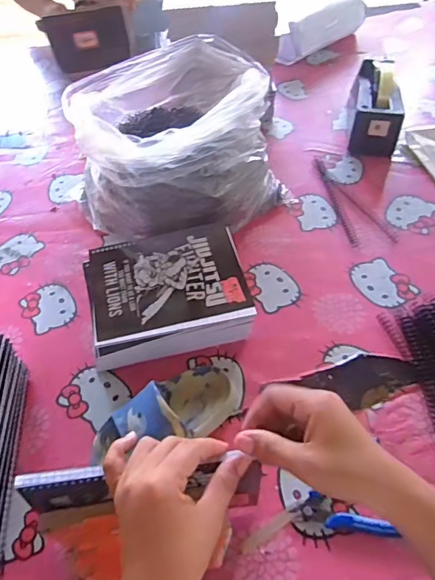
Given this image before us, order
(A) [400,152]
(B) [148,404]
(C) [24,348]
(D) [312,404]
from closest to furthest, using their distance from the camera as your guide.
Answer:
(D) [312,404] < (B) [148,404] < (C) [24,348] < (A) [400,152]

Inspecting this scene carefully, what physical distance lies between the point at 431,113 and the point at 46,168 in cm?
77.9

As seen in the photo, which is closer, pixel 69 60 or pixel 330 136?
pixel 330 136

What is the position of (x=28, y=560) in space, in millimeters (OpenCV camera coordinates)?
(-192, 267, 492)

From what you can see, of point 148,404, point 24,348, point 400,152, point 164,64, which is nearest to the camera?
point 148,404

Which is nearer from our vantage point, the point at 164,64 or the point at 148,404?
the point at 148,404

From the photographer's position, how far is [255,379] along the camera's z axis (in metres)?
0.592

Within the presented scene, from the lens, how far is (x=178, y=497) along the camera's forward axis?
337mm

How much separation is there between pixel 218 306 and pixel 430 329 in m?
0.264

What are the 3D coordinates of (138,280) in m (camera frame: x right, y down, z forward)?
(-0.105, -0.015, 0.599)

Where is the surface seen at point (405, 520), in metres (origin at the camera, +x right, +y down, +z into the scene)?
(0.130, 0.157, 0.366)

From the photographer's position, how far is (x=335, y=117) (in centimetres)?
88.2

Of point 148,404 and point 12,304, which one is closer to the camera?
point 148,404

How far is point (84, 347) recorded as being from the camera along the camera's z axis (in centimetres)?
61.4

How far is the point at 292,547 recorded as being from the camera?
0.498m

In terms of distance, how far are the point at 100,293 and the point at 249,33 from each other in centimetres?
55.4

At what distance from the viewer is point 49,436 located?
55.3 centimetres

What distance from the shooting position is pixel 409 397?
574mm

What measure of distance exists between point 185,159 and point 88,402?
34.3 centimetres

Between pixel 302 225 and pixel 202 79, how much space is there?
0.313m

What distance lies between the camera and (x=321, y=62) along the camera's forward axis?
1043mm

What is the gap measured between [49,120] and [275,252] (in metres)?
0.592

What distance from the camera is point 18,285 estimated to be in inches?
26.57
